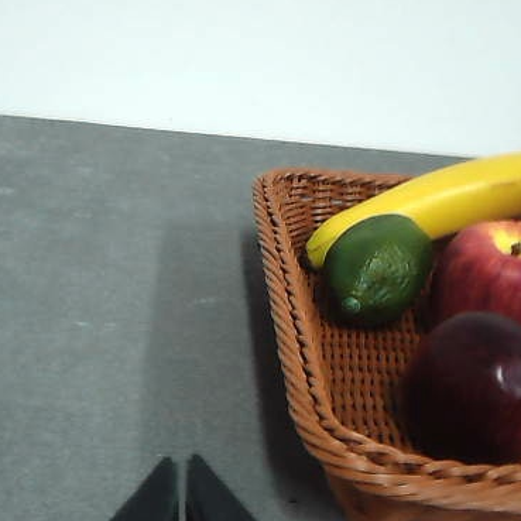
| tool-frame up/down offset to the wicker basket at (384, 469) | 1.9 inches down |
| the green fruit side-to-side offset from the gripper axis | 4.1 inches to the right |
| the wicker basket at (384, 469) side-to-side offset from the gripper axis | 2.6 inches to the right |
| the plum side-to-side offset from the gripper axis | 4.6 inches to the right |
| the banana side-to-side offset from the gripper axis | 7.0 inches to the right |
